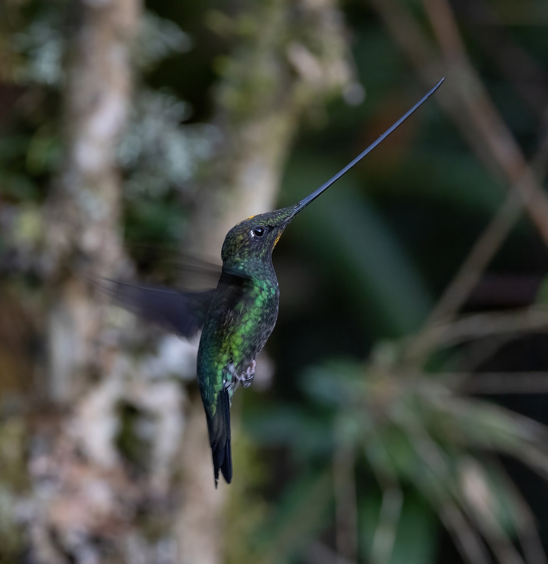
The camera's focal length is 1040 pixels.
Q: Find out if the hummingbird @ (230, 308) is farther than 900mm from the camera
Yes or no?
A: No.
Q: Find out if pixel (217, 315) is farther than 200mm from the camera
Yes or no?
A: Yes.
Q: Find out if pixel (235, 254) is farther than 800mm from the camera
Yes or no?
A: No.
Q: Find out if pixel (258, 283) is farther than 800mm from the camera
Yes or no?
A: No.
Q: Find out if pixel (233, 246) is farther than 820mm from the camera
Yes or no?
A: No.
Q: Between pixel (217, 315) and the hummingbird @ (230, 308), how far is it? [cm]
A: 1.3
